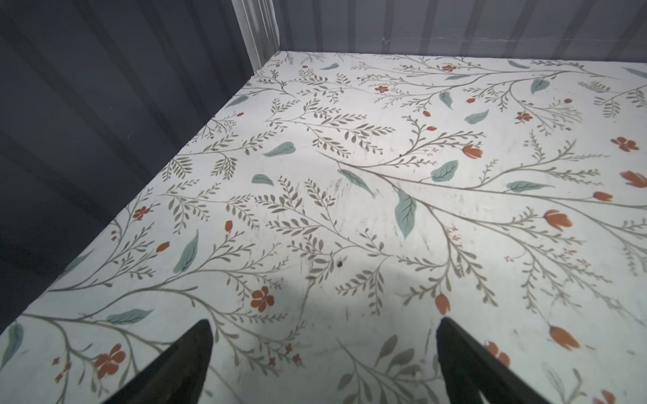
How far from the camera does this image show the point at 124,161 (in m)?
0.243

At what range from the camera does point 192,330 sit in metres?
0.084

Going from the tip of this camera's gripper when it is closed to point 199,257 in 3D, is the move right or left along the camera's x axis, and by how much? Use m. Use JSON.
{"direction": "left", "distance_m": 0.088}

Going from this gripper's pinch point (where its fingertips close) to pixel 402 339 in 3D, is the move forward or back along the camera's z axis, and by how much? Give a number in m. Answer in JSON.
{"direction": "forward", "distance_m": 0.025}

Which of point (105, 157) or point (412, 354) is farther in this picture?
point (105, 157)

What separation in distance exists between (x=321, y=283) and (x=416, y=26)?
1.217 ft

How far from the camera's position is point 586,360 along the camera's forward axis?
4.29 inches

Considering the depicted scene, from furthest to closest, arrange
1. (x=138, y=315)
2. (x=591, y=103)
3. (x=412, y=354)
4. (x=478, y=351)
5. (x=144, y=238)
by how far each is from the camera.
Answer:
(x=591, y=103)
(x=144, y=238)
(x=138, y=315)
(x=412, y=354)
(x=478, y=351)

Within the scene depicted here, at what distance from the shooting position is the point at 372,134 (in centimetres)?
22.5

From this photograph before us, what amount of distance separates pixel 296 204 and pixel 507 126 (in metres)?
0.208

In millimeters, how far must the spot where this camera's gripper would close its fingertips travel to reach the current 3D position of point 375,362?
41

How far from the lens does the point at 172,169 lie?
0.225 m

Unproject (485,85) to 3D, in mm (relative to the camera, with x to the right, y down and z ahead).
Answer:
(182, -123, 255)

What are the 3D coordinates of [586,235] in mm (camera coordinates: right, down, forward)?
(167, 20, 144)

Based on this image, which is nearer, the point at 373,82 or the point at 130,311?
the point at 130,311

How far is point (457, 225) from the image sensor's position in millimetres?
157

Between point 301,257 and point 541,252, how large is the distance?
0.494 feet

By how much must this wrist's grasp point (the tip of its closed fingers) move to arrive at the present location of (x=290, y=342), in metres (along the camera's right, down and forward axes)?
(-0.017, 0.020, 0.028)

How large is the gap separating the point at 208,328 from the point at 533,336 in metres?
0.156

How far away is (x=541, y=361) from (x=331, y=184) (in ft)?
0.505

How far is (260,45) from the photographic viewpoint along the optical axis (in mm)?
397

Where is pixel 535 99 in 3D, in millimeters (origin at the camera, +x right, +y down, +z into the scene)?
(216, -99, 231)

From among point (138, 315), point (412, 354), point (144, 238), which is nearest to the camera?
point (412, 354)

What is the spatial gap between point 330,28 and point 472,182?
33.3 centimetres

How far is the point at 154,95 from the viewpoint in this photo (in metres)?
0.261

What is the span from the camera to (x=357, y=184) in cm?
18.8

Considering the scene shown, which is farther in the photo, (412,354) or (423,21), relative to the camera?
(423,21)
